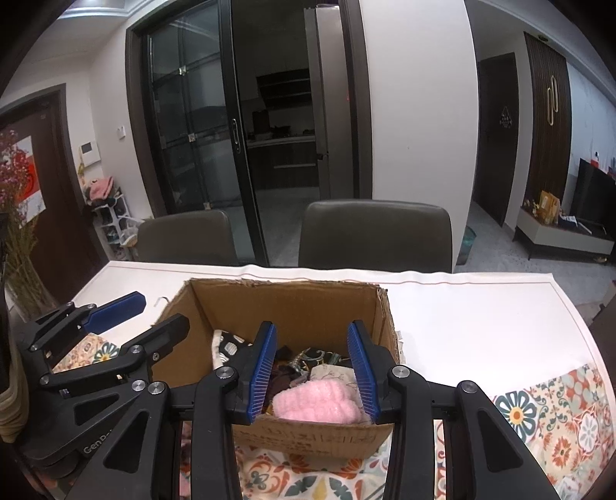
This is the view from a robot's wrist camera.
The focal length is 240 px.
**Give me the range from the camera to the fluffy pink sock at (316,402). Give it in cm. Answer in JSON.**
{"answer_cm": 18.8}

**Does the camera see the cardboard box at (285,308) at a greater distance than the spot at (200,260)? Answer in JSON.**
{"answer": false}

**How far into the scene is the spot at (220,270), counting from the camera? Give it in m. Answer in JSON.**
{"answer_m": 0.548}

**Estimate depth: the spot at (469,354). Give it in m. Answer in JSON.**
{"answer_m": 0.296}

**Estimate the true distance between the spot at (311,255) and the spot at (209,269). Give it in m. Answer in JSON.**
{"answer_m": 0.258}

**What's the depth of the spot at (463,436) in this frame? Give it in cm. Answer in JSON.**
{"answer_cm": 4.8}

